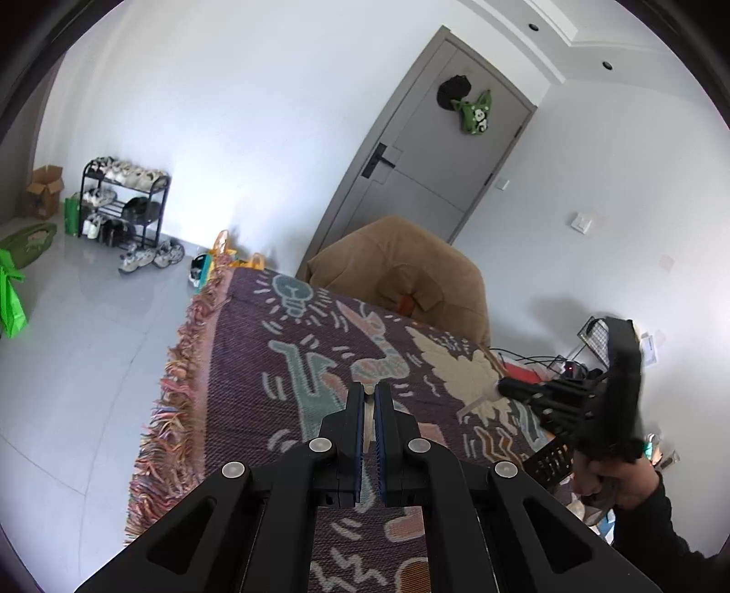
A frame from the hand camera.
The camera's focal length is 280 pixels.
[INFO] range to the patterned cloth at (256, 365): 12 in
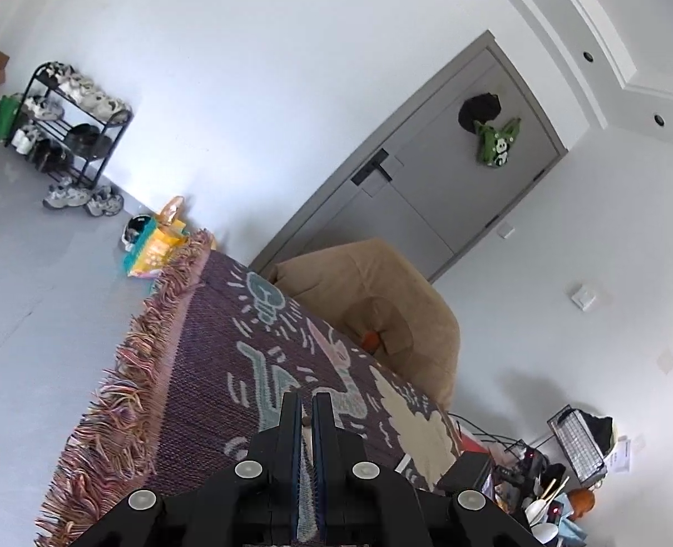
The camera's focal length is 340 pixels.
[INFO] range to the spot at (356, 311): 33 in
